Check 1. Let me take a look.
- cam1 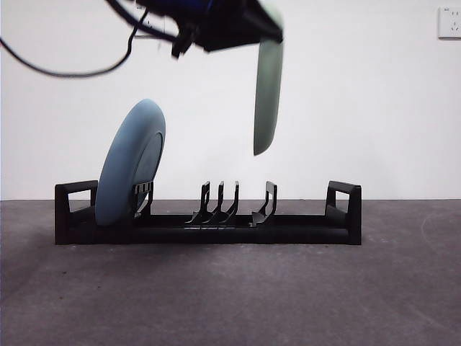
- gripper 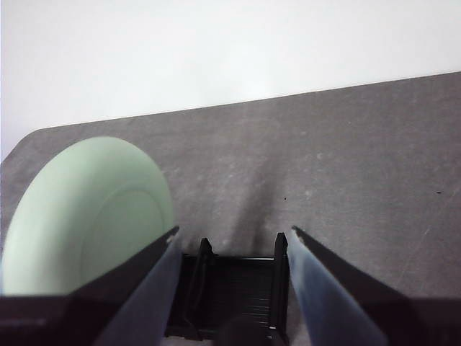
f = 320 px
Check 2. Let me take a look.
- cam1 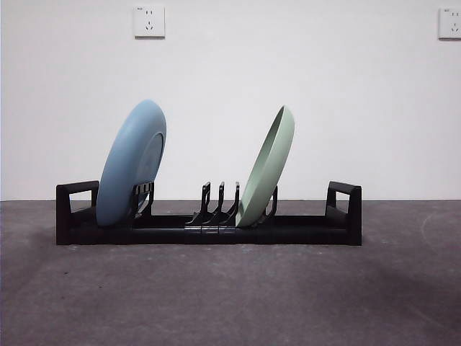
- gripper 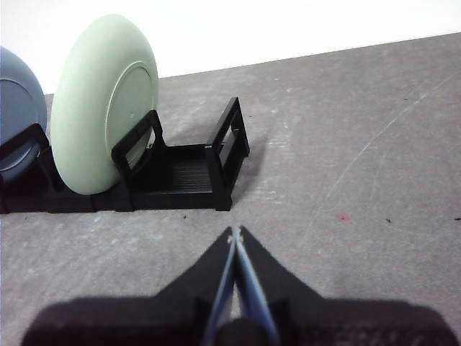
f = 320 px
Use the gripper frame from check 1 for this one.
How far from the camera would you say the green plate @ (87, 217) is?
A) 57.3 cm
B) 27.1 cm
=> B
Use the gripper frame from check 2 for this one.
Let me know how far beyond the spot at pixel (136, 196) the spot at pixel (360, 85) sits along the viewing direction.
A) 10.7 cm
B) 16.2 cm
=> B
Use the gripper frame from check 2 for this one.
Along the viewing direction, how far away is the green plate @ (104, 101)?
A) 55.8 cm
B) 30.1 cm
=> B
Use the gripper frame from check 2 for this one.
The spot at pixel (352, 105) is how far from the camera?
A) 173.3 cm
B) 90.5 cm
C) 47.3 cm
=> C
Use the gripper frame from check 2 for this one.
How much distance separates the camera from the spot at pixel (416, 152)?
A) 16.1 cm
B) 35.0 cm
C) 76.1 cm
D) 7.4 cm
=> B
